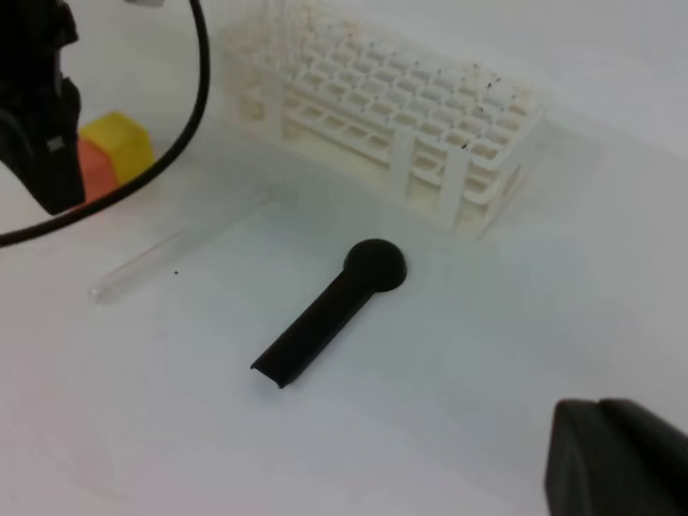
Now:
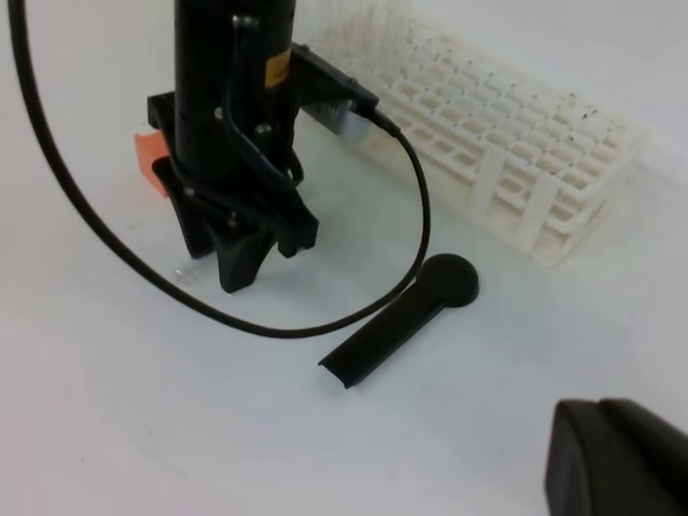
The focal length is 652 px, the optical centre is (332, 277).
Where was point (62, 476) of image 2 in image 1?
out of view
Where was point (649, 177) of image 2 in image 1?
[562, 140]
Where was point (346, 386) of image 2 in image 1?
[281, 386]
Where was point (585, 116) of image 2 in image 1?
[489, 85]
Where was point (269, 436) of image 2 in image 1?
[207, 449]
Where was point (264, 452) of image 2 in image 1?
[204, 465]
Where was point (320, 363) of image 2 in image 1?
[253, 366]
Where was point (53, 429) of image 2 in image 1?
out of view
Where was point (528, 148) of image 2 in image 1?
[437, 124]
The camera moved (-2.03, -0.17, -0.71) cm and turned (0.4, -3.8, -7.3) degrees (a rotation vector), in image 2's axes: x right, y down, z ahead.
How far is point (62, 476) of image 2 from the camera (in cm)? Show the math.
In image 1: out of view, so can't triangulate
Estimated depth: about 34.6 cm
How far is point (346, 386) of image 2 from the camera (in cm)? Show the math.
In image 1: (281, 386)
Lens distortion: small
Corrected for the turn = (281, 386) rotated by (-0.4, 3.8, 7.3) degrees = (311, 386)
Disparity in x = 311 - 346 = -35 px
Pixels from centre = 311 - 332 = -21 px
Depth = (focal length * move right - pixels from centre * move ahead) / disparity = (652 * (-2.03) - (-21) * (-0.71)) / (-35) = (-1323.56 - 14.91) / (-35) = -1338.47 / (-35) = 38.2 cm
